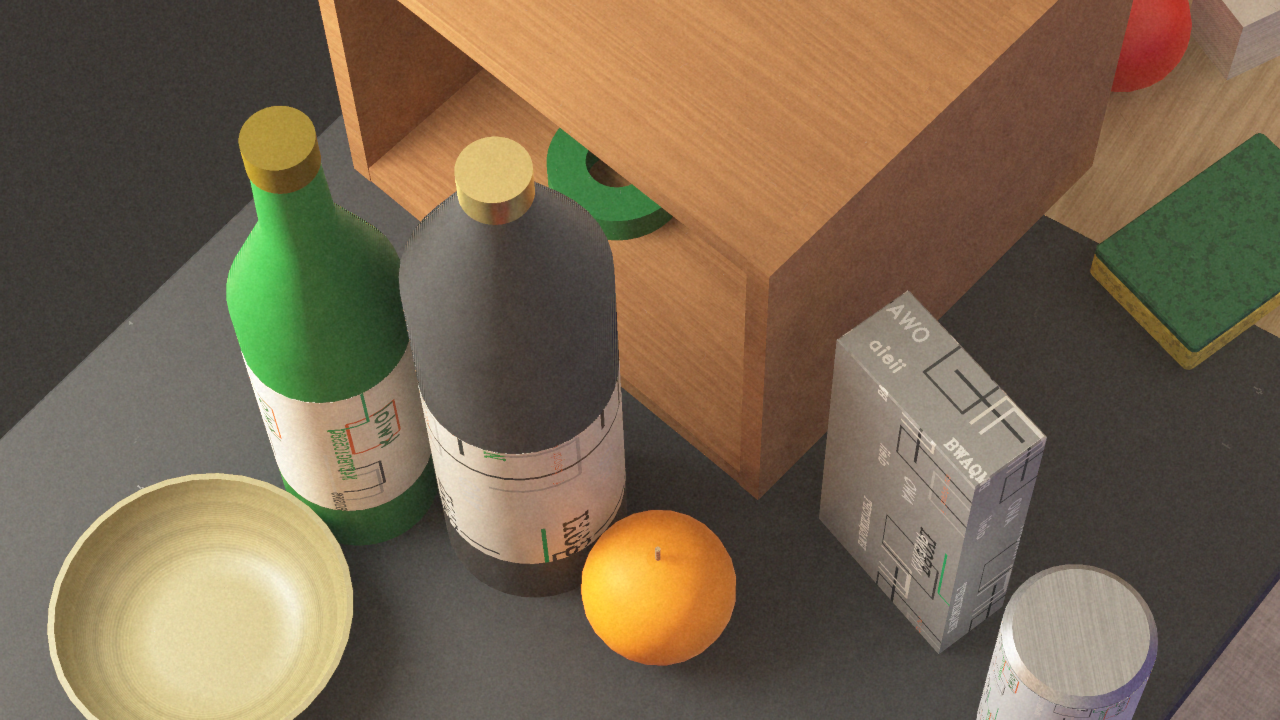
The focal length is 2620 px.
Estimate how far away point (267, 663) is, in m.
1.23
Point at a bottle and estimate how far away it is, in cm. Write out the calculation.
Pixel: (517, 371)
Opposite edges: (416, 372), (619, 361)
Apparent size = √((619 − 416)² + (372 − 361)²) = 203 px
Real size ≈ 8.6 cm
Depth = focal length × real size / apparent size = 2620 × 8.6 / 203 = 111.0 cm
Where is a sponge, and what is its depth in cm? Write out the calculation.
Pixel: (1202, 255)
Opposite edges: (1172, 193), (1261, 318)
Apparent size = √((1261 − 1172)² + (318 − 193)²) = 153 px
Real size ≈ 7.8 cm
Depth = focal length × real size / apparent size = 2620 × 7.8 / 153 = 133.6 cm
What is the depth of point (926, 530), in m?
1.15
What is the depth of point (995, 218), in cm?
128.4
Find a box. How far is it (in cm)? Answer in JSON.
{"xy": [926, 470], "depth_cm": 110.8}
